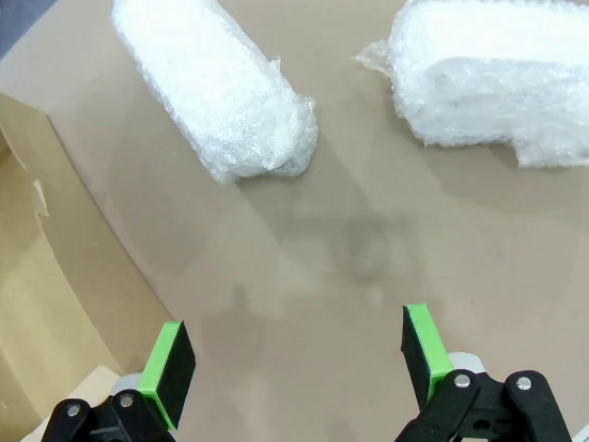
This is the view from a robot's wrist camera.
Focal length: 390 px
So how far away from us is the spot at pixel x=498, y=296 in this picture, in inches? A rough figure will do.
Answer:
9
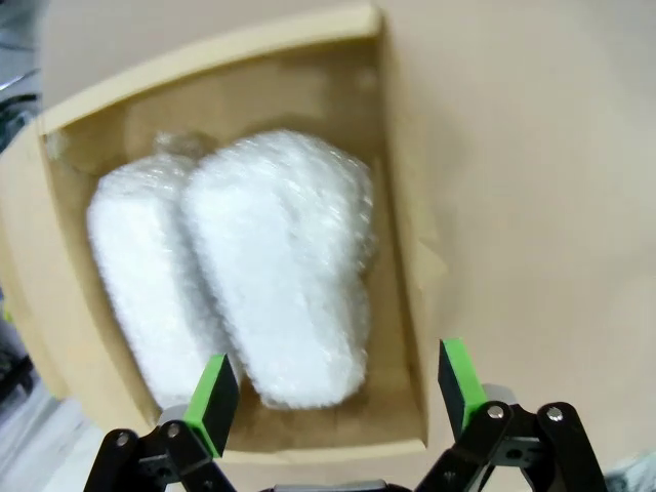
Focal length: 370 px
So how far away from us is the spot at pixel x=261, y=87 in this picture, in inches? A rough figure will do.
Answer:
9
